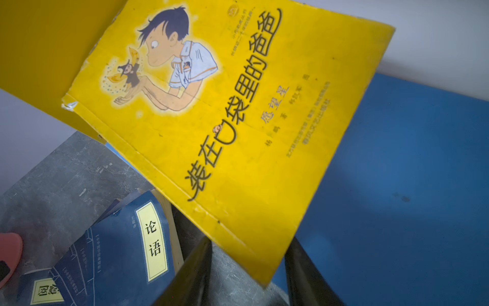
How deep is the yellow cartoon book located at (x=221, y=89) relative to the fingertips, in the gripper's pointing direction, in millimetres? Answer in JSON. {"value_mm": 51}
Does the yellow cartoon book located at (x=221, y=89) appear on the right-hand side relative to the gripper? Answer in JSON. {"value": false}
